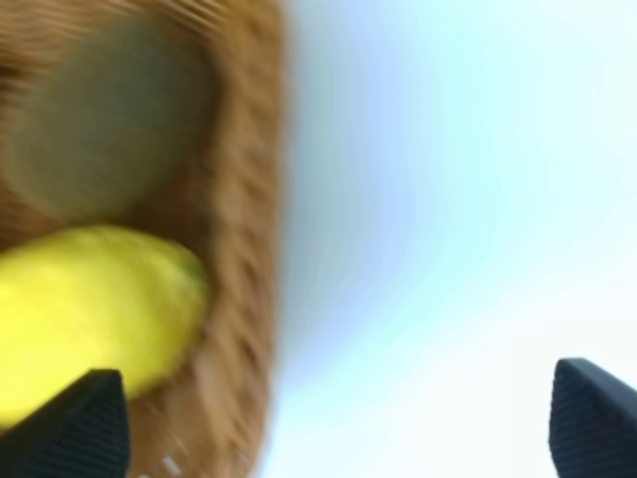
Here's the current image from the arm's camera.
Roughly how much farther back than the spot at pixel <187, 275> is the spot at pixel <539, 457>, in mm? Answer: about 72 millimeters
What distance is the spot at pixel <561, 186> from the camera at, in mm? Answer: about 261 millimeters
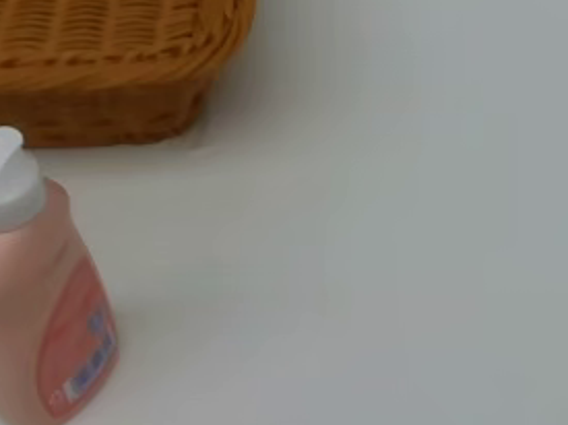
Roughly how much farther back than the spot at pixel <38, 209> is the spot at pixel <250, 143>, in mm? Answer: about 152 millimeters
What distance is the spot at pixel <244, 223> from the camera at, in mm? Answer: about 525 millimeters
